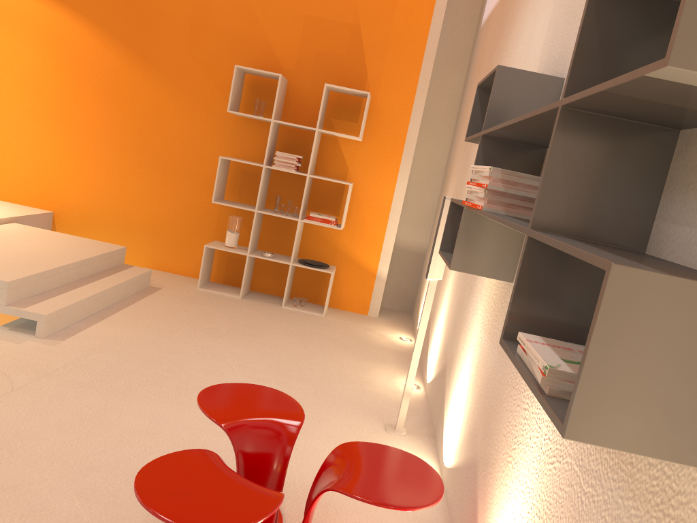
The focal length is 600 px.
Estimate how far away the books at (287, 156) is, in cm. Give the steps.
Opposite edges: (274, 153), (303, 157)
Real size ~ 25.5 cm
Apparent size = sqrt((303 - 274)**2 + (157 - 153)**2) = 29 px
Distance = focal length * real size / apparent size = 600 * 25.5 / 29 = 527.6 cm
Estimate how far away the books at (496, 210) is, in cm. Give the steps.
Opposite edges: (462, 201), (530, 217)
Real size ~ 24.3 cm
Apparent size = sqrt((530 - 462)**2 + (217 - 201)**2) = 70 px
Distance = focal length * real size / apparent size = 600 * 24.3 / 70 = 208.3 cm
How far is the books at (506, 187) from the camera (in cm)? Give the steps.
Opposite edges: (467, 182), (537, 191)
Real size ~ 24.6 cm
Apparent size = sqrt((537 - 467)**2 + (191 - 182)**2) = 71 px
Distance = focal length * real size / apparent size = 600 * 24.6 / 71 = 207.9 cm
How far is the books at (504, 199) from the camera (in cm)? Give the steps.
Opposite edges: (465, 195), (533, 204)
Real size ~ 23.8 cm
Apparent size = sqrt((533 - 465)**2 + (204 - 195)**2) = 69 px
Distance = focal length * real size / apparent size = 600 * 23.8 / 69 = 207.0 cm
